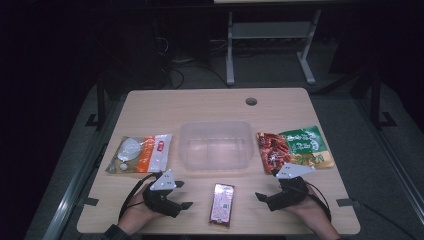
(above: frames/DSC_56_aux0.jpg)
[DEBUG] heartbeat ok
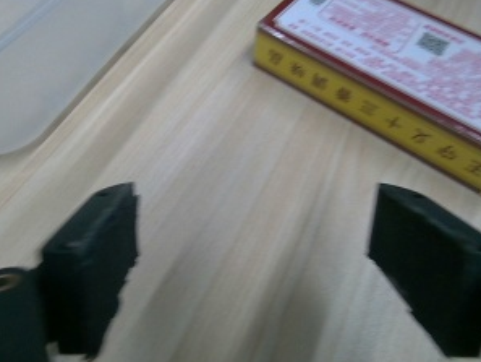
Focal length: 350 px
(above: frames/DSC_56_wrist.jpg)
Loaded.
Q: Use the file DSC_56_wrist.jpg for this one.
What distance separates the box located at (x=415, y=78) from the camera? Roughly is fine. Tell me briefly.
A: 14 cm, roughly.
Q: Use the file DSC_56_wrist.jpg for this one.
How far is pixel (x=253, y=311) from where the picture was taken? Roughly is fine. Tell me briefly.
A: I'd say 12 cm.
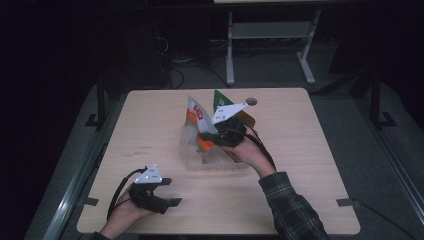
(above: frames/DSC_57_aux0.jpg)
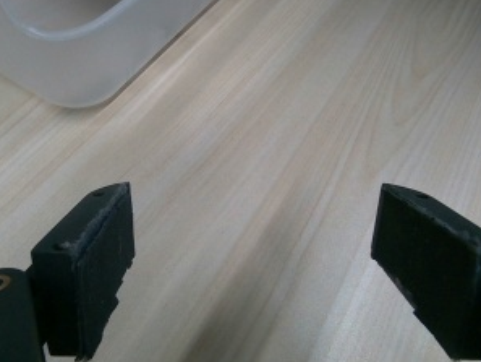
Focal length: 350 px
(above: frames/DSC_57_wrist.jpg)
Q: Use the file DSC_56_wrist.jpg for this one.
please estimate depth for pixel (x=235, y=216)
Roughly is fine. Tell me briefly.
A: Estimated at 13 cm.
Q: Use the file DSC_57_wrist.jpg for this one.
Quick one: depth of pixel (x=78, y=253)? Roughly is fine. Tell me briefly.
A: It's 6 cm away.
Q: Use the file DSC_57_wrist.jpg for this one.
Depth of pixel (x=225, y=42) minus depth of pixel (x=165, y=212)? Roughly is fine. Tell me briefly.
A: Roughly 5 cm farther from the camera.
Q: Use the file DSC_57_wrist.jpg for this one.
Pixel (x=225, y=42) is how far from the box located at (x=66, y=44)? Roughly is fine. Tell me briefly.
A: Around 10 cm, point to point.
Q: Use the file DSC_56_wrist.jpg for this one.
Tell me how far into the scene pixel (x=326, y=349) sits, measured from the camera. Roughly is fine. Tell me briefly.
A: It's 11 cm away.
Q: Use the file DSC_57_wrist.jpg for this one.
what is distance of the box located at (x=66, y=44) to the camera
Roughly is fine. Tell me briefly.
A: 12 cm from the camera.
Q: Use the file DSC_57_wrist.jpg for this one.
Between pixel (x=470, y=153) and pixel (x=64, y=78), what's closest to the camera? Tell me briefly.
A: Should be pixel (x=64, y=78).
